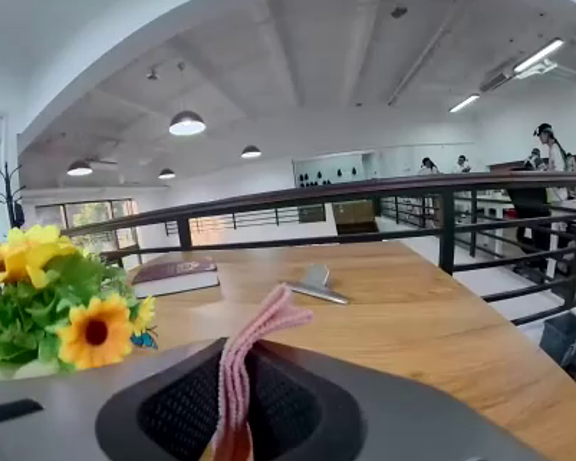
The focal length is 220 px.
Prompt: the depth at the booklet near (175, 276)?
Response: 473 mm.

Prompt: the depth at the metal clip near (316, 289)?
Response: 448 mm.

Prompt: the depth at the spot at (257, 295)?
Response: 460 mm.

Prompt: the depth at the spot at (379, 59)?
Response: 3567 mm.

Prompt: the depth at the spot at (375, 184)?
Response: 885 mm.

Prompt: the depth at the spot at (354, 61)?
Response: 3706 mm.

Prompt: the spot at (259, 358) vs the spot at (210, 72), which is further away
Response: The spot at (210, 72).

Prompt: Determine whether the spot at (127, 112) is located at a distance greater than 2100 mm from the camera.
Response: Yes.

